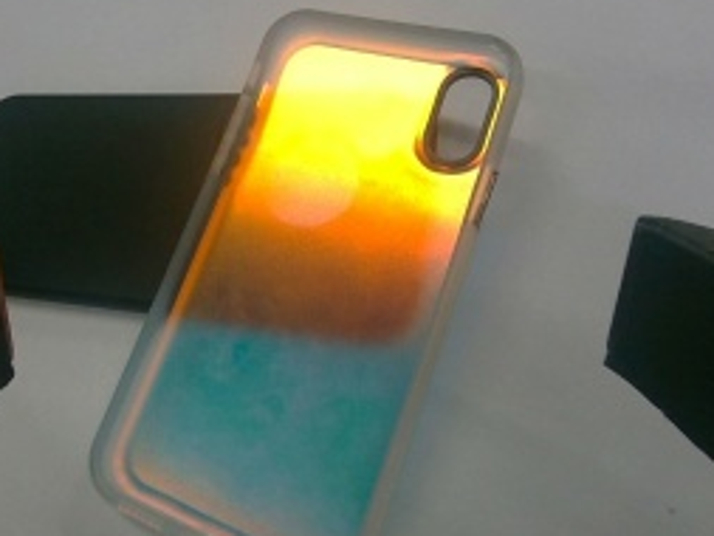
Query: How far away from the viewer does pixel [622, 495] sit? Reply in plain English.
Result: The depth is 14.9 cm.
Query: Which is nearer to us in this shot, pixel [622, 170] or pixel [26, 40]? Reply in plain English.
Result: Pixel [622, 170] is closer to the camera.
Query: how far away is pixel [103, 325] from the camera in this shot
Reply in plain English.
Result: Around 18.0 cm.
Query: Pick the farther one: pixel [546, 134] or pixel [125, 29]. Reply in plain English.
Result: Pixel [125, 29] sits farther back.
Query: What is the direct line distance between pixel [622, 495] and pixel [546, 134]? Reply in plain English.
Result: Close to 9.9 cm.
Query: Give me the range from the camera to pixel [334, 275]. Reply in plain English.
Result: Around 17.2 cm.
